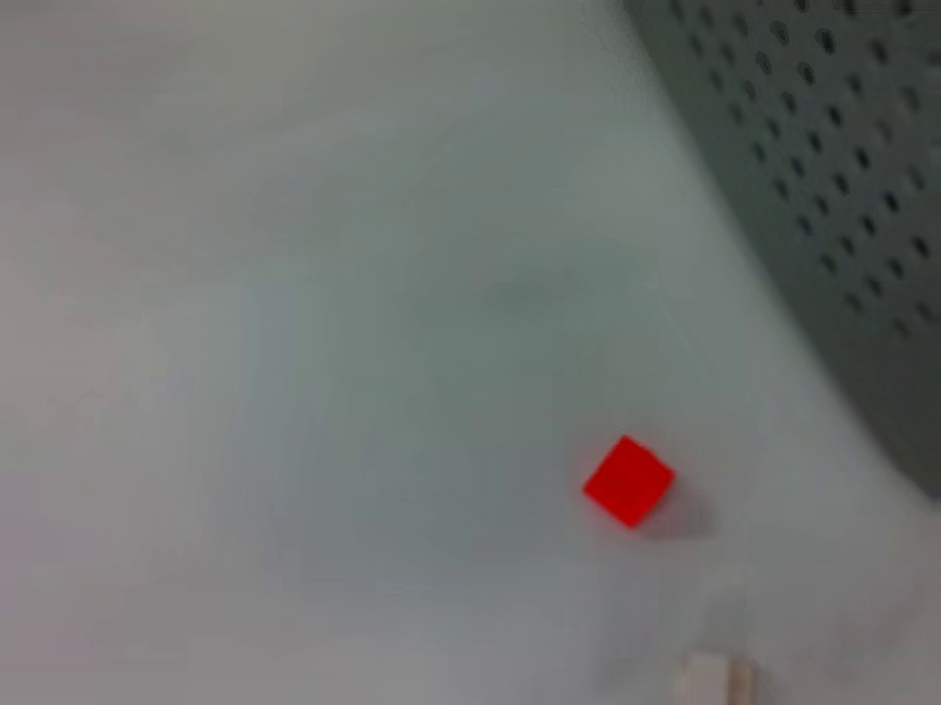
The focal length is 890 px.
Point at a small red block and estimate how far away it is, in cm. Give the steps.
Pixel: (632, 481)
Opposite edges: (608, 510), (651, 454)
Size in the image = √((651 − 608)² + (510 − 454)²) = 71 px
True size ≈ 1.8 cm
Distance from the camera = focal length × true size / size in the image = 890 × 1.8 / 71 = 22.6 cm
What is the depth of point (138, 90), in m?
0.26
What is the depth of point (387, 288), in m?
0.25
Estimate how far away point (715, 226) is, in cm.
24.9
